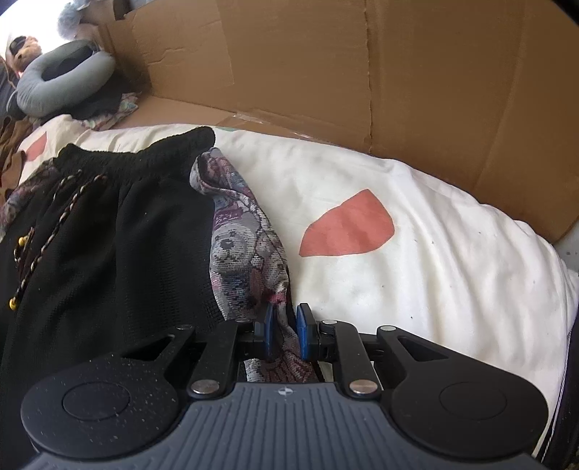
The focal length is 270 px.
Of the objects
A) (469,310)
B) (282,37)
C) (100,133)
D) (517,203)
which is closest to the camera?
(469,310)

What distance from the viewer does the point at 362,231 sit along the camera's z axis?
0.636 feet

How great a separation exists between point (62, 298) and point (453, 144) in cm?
35.6

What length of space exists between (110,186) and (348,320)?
9.64 inches

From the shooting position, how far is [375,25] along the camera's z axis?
0.15 meters

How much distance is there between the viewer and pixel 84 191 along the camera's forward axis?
0.678 ft

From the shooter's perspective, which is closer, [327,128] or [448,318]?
[448,318]

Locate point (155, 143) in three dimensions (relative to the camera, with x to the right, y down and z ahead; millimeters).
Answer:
(-132, -105, 236)

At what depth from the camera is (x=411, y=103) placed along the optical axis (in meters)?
0.19

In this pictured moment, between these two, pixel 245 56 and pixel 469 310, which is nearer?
pixel 469 310

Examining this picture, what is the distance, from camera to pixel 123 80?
0.46 m

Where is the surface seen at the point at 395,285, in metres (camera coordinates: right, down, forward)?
(0.070, 0.025, 0.165)

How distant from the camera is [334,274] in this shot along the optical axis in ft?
0.59

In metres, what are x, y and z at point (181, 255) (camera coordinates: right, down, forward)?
(-0.071, 0.006, 0.174)

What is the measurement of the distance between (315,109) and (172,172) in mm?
168

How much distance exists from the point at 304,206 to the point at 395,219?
0.241 feet

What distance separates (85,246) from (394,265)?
9.75 inches

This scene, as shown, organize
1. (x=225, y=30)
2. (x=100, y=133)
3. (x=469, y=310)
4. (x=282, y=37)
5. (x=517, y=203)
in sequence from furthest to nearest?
(x=100, y=133)
(x=225, y=30)
(x=282, y=37)
(x=517, y=203)
(x=469, y=310)

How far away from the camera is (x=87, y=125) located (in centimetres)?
38.6

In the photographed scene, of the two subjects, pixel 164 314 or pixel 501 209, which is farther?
pixel 501 209

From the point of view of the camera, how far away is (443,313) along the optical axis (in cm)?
14.5

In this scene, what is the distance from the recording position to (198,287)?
165 mm

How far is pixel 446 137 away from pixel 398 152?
0.190ft
